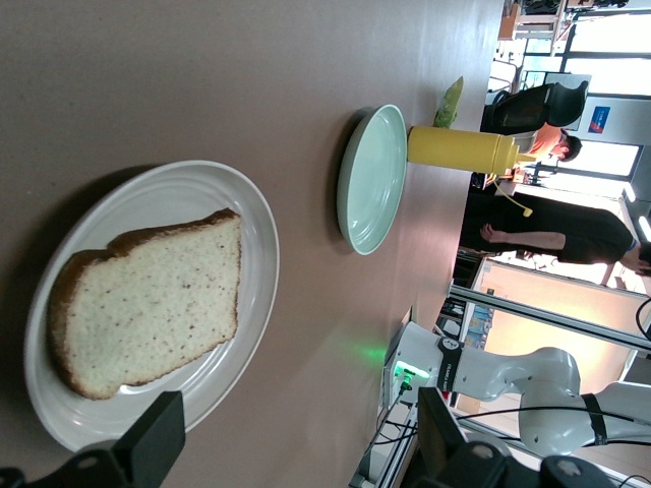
> Is the mint-green plate nearer to the camera than the slice, or the other way round?
the slice
> will need to grip the slice, how wide is it
A rough figure will do.
~14 cm
